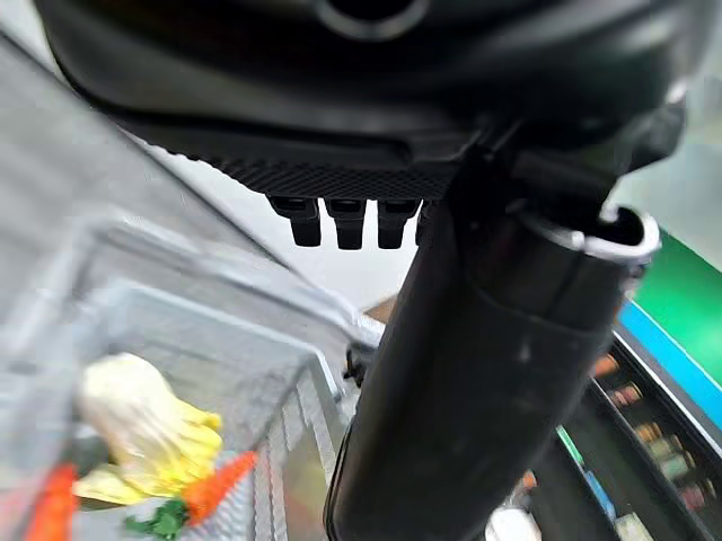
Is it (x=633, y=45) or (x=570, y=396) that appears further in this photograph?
(x=570, y=396)

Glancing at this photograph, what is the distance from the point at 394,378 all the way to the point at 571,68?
0.06m

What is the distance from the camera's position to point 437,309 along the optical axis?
6.1 centimetres

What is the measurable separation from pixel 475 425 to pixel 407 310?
2.6 cm

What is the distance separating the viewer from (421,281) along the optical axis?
0.07m

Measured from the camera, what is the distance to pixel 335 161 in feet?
0.20

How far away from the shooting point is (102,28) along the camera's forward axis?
0.137 feet

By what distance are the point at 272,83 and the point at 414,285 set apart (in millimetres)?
40

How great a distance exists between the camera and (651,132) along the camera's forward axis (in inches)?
1.95

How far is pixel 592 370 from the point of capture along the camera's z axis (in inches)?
2.44

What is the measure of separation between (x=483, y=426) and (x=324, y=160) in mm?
59

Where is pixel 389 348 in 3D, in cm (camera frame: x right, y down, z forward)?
(0.3, 1.4, 7.3)

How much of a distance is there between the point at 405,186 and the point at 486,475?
6.4cm

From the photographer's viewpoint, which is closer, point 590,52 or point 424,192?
point 590,52

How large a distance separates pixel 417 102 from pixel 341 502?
10.2cm

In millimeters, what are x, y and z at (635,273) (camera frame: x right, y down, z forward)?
(38, -1, 51)

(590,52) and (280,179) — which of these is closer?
(590,52)

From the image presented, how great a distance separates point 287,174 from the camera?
0.07 metres

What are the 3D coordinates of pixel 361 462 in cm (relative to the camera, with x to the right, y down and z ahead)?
(-0.4, 4.5, 8.6)

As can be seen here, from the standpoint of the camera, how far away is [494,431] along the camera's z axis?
66 mm

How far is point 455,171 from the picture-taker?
6.3cm
